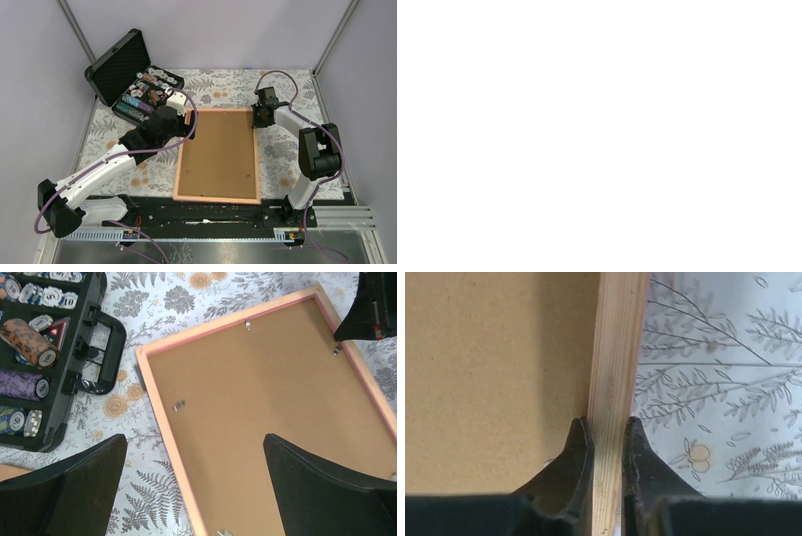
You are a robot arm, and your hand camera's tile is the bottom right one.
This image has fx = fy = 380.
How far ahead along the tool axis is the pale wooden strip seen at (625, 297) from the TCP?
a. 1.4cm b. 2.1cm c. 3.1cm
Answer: c
